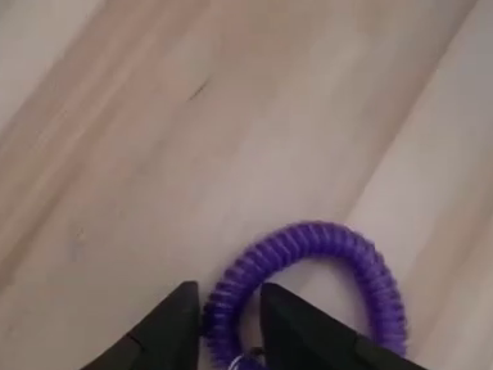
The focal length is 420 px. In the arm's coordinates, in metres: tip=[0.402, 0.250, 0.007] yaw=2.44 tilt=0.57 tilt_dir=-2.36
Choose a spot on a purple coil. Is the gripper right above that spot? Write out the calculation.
Purple coil: pixel (302, 240)
Going straight down, the gripper lands at: (231, 304)
Offset right in the picture ~ 0.019 m
Offset up in the picture ~ 0.016 m
Picture right, in the arm's axes = (cos(yaw), sin(yaw)) = (cos(2.44), sin(2.44)) = (-0.764, 0.645)
Picture up, in the arm's axes = (-sin(yaw), cos(yaw)) = (-0.645, -0.764)
Move = offset right * picture right + offset up * picture up = 0.019 * (-0.764, 0.645) + 0.016 * (-0.645, -0.764) = (-0.025, 0.000) m
New position = tip + move = (0.402, 0.250) + (-0.025, 0.000) = (0.377, 0.250) m
Length of the move = sqrt((-0.025)**2 + 0.000**2) = 0.025 m
Lined up (within 0.02 m)? 0.025 >= 0.02, so no
